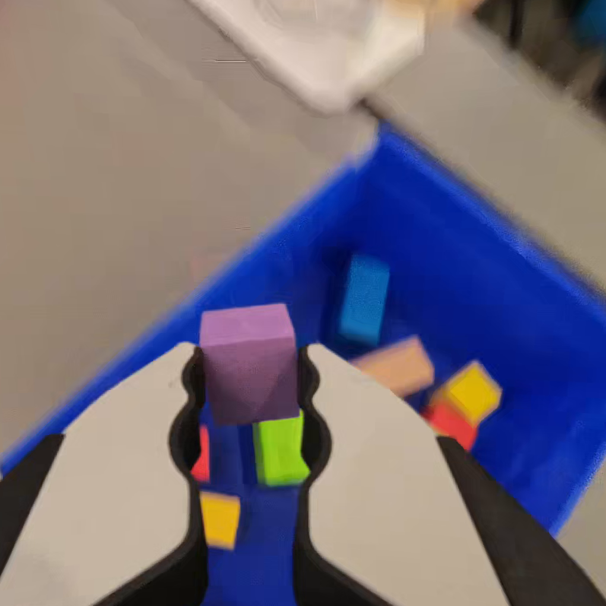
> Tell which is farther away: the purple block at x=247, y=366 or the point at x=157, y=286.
The point at x=157, y=286 is farther.
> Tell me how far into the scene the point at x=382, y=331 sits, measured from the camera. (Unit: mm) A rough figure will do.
Close to 372 mm.
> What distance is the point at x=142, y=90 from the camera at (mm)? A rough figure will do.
Somewhere near 420 mm.
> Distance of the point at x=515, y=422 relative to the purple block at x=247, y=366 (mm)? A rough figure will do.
Estimated: 276 mm.
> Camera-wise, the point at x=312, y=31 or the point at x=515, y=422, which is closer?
The point at x=515, y=422 is closest.
